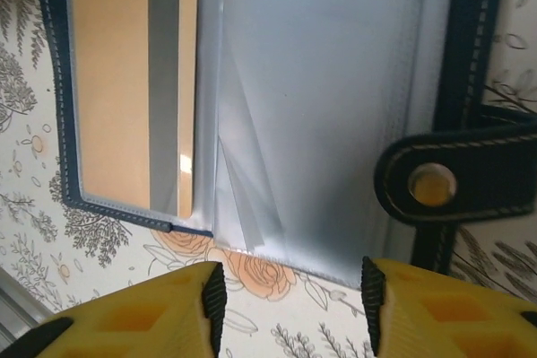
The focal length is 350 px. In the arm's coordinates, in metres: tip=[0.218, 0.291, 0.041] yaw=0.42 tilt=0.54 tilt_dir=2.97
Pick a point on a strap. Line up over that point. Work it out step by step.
Strap: at (457, 183)
Going straight down, the gripper lands at: (321, 245)
Offset right in the picture ≈ 0.038 m
Offset up in the picture ≈ 0.028 m
Picture right, in the arm's axes = (cos(yaw), sin(yaw)) = (cos(0.42), sin(0.42)) = (0.913, 0.408)
Picture up, in the arm's axes = (-sin(yaw), cos(yaw)) = (-0.408, 0.913)
Move = offset right × picture right + offset up × picture up = 0.038 × (0.913, 0.408) + 0.028 × (-0.408, 0.913) = (0.023, 0.041) m
New position = tip + move = (0.218, 0.291) + (0.023, 0.041) = (0.241, 0.332) m
Length of the move = √(0.023² + 0.041²) = 0.047 m
Lined up to begin with (within 0.02 m)? 0.047 ≥ 0.02, so no
